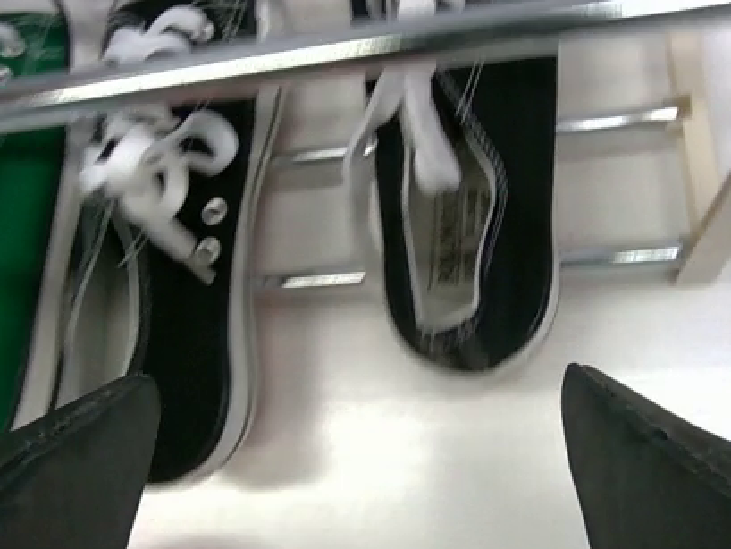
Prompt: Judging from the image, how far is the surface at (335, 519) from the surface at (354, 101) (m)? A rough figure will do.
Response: 0.19

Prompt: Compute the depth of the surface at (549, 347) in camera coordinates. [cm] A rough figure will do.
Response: 29

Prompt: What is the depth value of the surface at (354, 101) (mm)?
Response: 339

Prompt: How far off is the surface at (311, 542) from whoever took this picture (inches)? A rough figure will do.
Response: 12

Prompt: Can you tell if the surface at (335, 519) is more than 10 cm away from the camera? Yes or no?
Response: yes

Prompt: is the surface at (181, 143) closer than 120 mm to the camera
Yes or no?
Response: no

